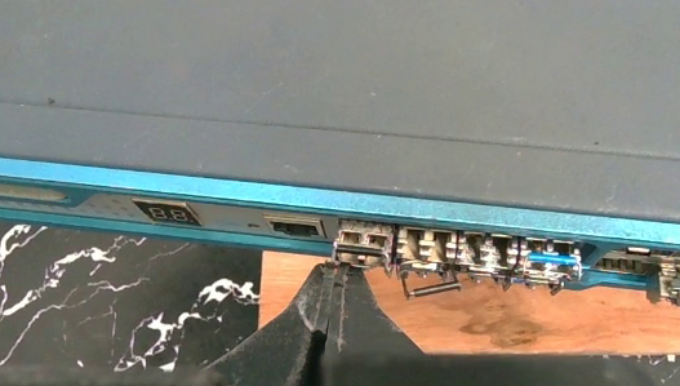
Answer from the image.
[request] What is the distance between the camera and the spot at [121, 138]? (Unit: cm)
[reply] About 13.7 centimeters
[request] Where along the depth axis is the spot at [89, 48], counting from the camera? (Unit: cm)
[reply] About 15.0 centimeters
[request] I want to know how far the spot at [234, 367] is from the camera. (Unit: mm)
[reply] About 79 millimeters
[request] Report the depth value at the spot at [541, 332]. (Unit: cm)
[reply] About 40.3 centimeters
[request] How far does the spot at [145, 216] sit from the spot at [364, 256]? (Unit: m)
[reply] About 0.064 meters
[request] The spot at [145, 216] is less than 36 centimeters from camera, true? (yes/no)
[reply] Yes
